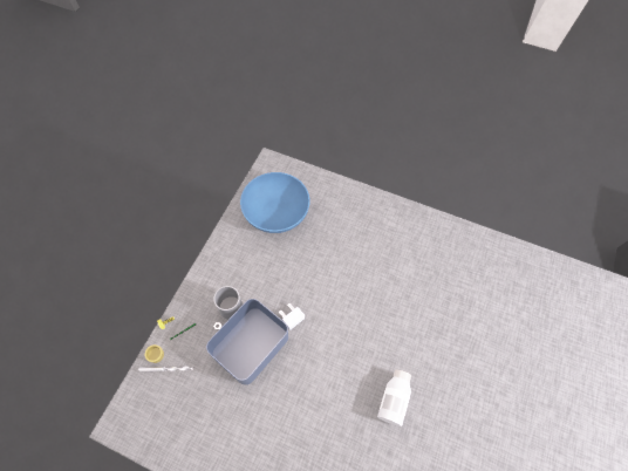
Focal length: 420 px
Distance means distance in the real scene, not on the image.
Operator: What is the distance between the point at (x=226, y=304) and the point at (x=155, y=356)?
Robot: 17 cm
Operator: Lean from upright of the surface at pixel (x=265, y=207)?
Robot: 87 degrees
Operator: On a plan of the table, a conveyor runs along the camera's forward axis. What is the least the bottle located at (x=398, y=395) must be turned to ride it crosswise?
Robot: 70 degrees
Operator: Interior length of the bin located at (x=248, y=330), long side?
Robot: 13 cm
